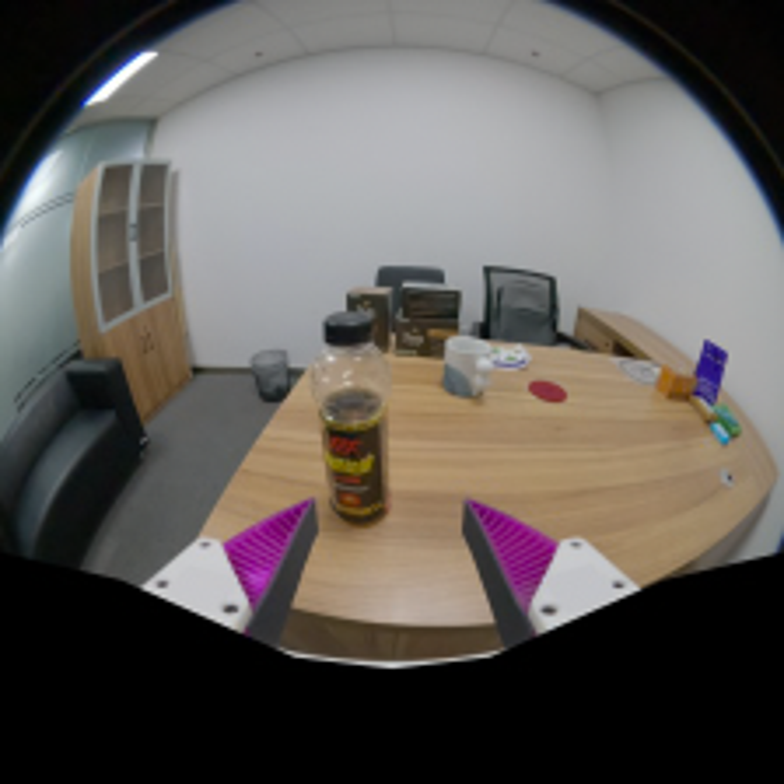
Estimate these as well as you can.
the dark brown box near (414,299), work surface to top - 16.7 cm.
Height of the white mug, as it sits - 9.0 cm.
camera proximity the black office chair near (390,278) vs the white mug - The white mug.
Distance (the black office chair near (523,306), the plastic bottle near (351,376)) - 137.0 cm.
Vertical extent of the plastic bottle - 22.6 cm.
